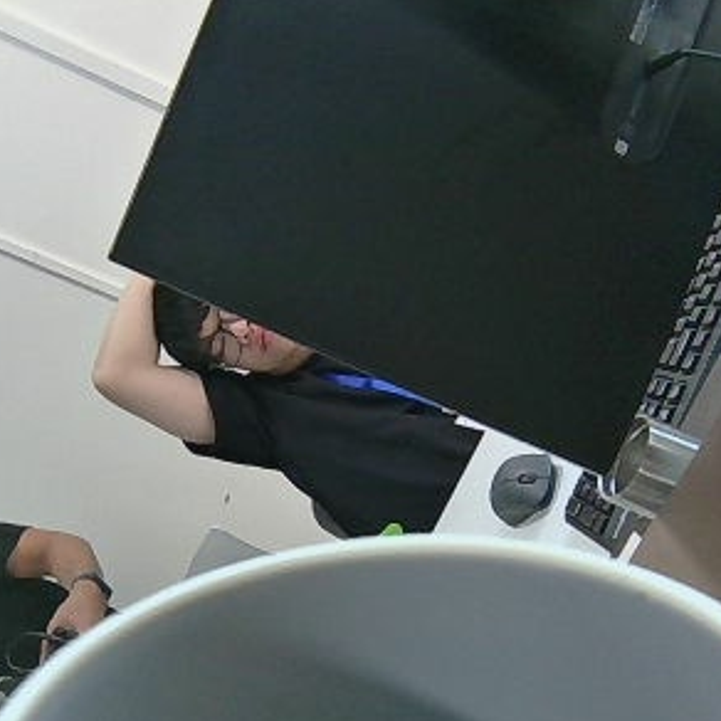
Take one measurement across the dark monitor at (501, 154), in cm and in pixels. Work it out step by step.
Physical span: about 31.3 cm
Opposite edges: (200, 30), (704, 238)
Span in the image = sqrt((704 - 200)^2 + (238 - 30)^2) = 545 px
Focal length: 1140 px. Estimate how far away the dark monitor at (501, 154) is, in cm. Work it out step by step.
Depth = focal length * physical span / span in the image = 1140 * 31.3 / 545 = 65.5 cm
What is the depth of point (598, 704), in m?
0.145
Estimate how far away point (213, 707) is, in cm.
14.7
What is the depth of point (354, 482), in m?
1.635
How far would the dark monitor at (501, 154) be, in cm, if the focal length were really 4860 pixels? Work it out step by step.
Depth = focal length * physical span / span in the image = 4860 * 31.3 / 545 = 279.1 cm
